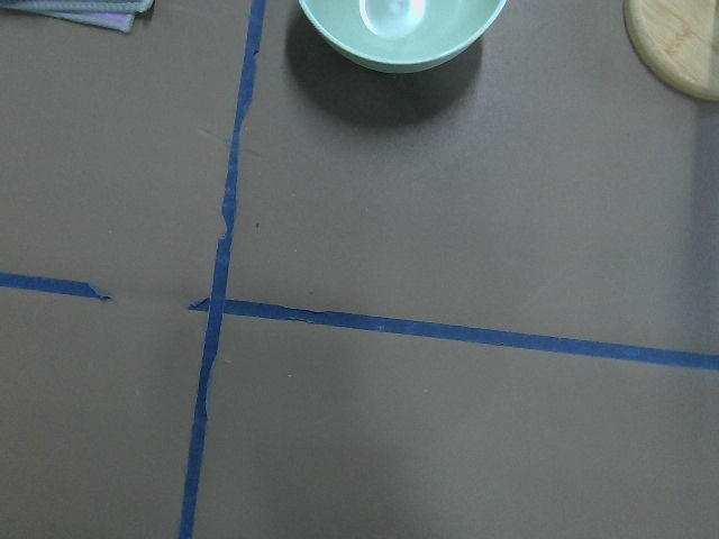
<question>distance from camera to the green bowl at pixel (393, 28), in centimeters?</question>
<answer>Around 35.9 centimeters.</answer>
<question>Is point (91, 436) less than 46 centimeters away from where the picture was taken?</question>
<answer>Yes.</answer>
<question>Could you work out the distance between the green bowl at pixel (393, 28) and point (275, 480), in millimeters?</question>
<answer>Around 318 millimeters.</answer>
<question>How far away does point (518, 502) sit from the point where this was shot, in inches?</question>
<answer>Around 13.6 inches.</answer>
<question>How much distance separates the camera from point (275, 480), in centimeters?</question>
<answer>Around 34.9 centimeters.</answer>
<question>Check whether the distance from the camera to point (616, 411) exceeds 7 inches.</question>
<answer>Yes.</answer>
